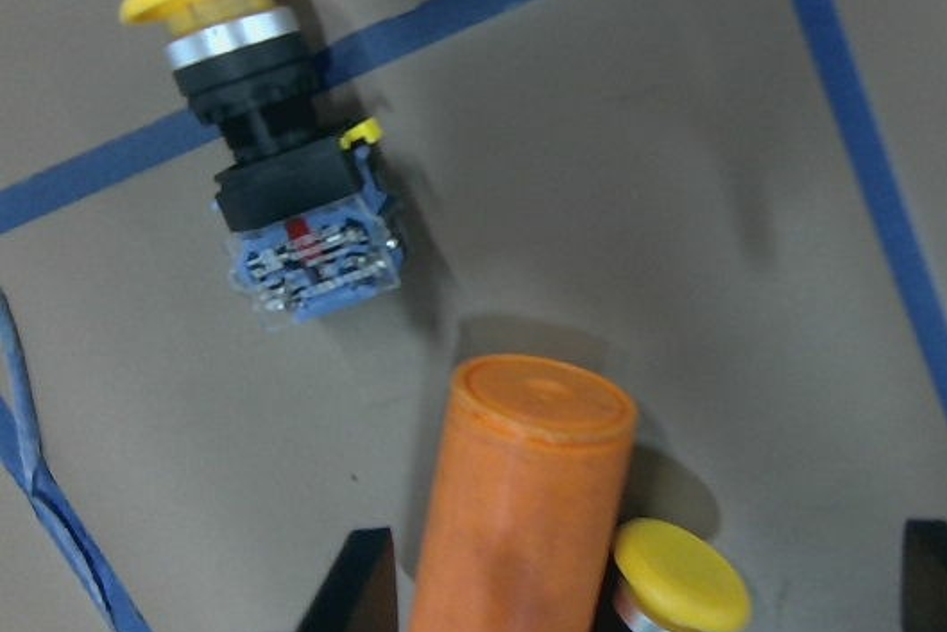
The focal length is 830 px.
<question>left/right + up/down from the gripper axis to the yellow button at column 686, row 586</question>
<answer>0.015 m to the right, 0.035 m down</answer>
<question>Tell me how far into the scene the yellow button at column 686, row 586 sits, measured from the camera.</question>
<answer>0.211 m</answer>
